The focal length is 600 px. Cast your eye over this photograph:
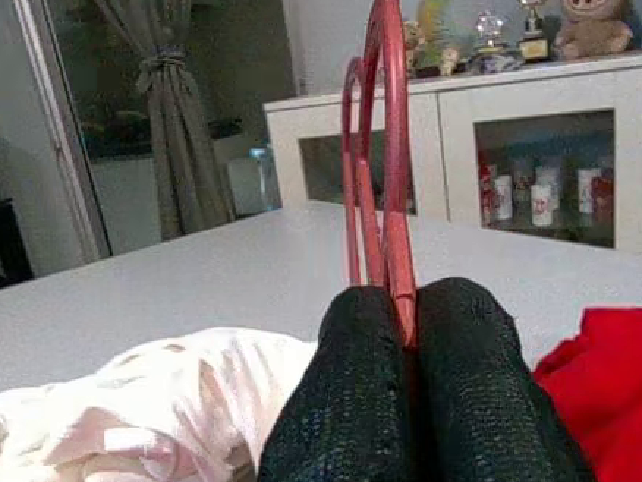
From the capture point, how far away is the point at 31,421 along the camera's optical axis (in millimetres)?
438

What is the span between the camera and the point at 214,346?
0.378 meters

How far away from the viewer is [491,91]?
3.482 ft

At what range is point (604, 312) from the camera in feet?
1.259

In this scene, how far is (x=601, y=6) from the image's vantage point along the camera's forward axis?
3.881 feet

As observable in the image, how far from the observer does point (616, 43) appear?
1.192 m

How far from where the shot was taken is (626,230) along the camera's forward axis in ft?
3.403

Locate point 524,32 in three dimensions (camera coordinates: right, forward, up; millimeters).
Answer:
(469, 1342, 480)

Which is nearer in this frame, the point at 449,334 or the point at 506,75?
the point at 449,334

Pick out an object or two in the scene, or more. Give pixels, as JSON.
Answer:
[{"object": "hanger", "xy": [381, 95]}]

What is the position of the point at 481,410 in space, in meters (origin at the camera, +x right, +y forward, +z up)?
(0.017, 0.062, -0.018)

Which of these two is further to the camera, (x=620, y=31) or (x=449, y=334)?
(x=620, y=31)

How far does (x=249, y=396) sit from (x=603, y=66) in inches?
34.93

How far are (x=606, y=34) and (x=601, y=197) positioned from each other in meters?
0.372

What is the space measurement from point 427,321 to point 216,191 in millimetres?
1663

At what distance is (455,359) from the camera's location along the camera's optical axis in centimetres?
7.2

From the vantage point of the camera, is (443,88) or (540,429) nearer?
(540,429)
